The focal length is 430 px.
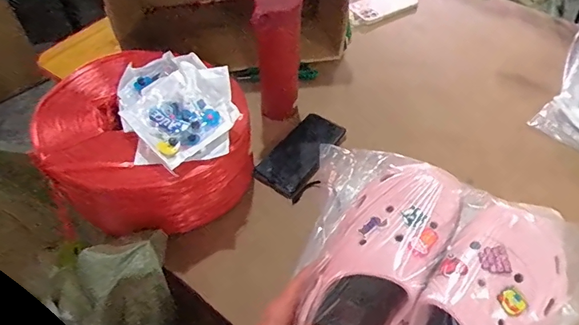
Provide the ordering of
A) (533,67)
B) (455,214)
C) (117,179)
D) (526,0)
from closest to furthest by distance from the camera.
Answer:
(455,214) < (117,179) < (533,67) < (526,0)

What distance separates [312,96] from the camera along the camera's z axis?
75.6cm

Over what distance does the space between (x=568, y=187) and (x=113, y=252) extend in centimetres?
67.3

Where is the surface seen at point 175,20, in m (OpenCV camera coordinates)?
(-0.256, -0.317, 0.969)

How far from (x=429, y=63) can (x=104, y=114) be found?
60.7 centimetres

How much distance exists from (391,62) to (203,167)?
0.490m

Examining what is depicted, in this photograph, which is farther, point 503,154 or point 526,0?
point 526,0

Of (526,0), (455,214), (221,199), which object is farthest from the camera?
(526,0)

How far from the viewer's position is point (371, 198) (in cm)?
47.2

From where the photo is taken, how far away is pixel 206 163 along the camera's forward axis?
0.529 metres

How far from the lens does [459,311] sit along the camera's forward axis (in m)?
0.379

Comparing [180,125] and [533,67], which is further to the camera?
[533,67]

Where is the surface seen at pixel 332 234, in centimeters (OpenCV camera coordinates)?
(4.6, 7.8, 46.7)

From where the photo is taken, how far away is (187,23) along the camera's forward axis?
99.2 cm

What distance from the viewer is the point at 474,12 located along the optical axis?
3.298 feet

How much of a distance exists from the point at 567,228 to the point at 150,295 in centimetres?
47.1

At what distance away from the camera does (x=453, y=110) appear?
0.779 metres

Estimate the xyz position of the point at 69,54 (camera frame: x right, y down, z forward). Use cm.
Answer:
(-45.9, -22.6, 90.3)

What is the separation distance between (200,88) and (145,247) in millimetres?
214

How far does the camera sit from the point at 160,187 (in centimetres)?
51.1

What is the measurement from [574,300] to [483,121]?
428 mm

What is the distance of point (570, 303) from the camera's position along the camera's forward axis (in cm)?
39.5

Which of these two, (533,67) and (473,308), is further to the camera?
(533,67)
